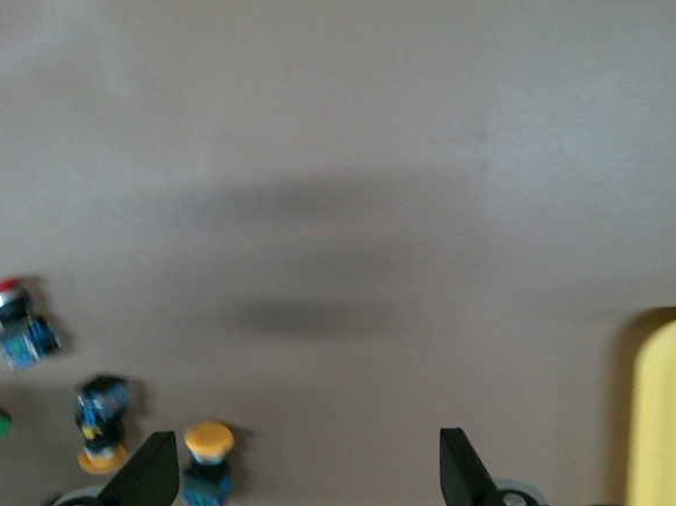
Operator: In the camera on the hand, the orange-yellow cap located at (209, 439) is how much up or down from the gripper center line?
[A] up: 10.5 cm
[B] down: 10.5 cm
Robot: B
Operator: The orange-yellow cap located at (209, 439): how far in front of the fingers, along the direction the hand points?
[A] 20.6 cm
[B] 41.5 cm
[C] 83.6 cm
Robot: A
Operator: Is the separation between the yellow tray located at (667, 425) and the tool tip below 40 cm?
[A] Yes
[B] No
Robot: A
Operator: To get my fingers lined up with the orange-yellow cap located at (209, 439), which way and how far do I move sideways?
[A] right: 9.7 cm
[B] left: 9.7 cm
Robot: B
